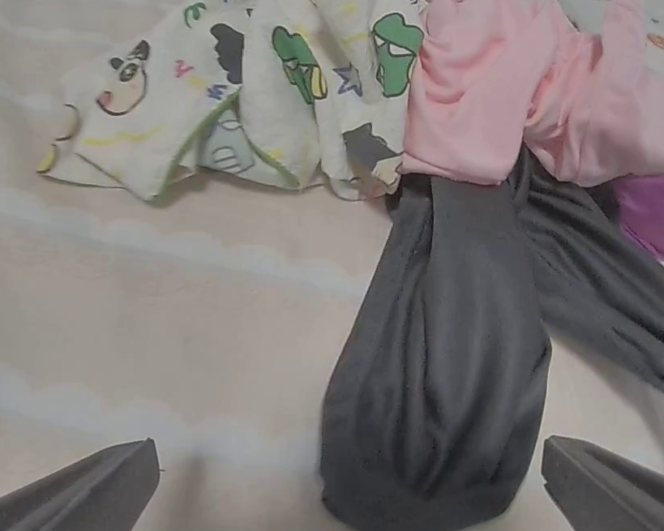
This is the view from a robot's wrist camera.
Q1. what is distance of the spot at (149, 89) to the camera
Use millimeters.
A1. Depth: 179 mm.

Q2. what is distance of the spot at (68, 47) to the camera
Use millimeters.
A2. Depth: 237 mm.

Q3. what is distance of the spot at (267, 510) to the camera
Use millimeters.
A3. Depth: 130 mm.

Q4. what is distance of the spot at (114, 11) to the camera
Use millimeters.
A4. Depth: 278 mm.

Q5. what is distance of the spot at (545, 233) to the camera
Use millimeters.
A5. Depth: 224 mm.

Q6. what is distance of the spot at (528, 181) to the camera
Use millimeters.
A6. Depth: 230 mm.

